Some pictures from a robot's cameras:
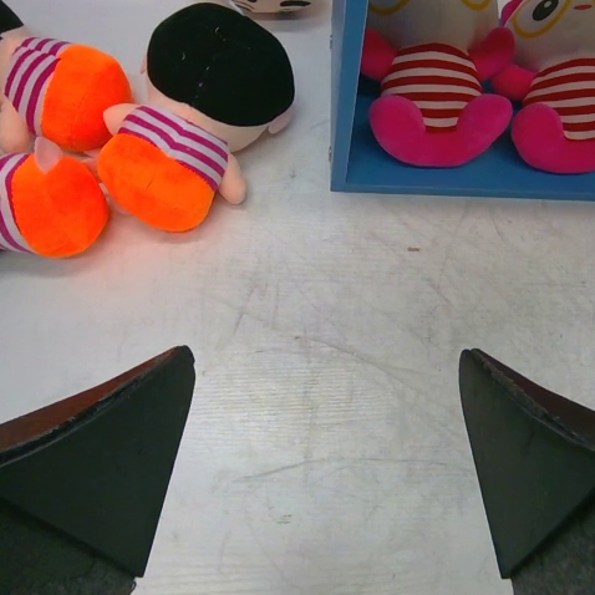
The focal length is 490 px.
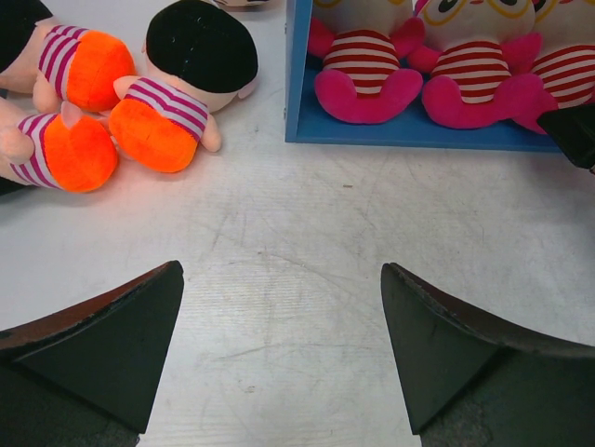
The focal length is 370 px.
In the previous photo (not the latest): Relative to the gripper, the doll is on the left.
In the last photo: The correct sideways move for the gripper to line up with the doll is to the right.
